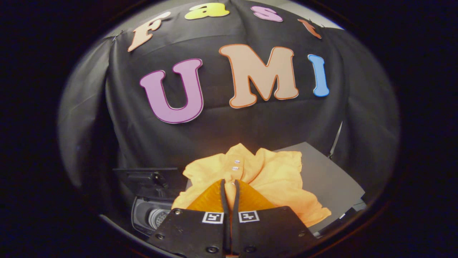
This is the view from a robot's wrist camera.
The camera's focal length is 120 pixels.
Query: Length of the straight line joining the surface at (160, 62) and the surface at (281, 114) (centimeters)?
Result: 57.8
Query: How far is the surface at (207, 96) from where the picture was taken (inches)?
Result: 16.6
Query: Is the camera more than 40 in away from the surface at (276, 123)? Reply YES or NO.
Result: NO
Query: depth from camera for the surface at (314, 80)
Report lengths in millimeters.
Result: 413
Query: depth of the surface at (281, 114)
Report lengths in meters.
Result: 0.481
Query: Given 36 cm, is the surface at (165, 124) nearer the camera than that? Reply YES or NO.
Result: NO
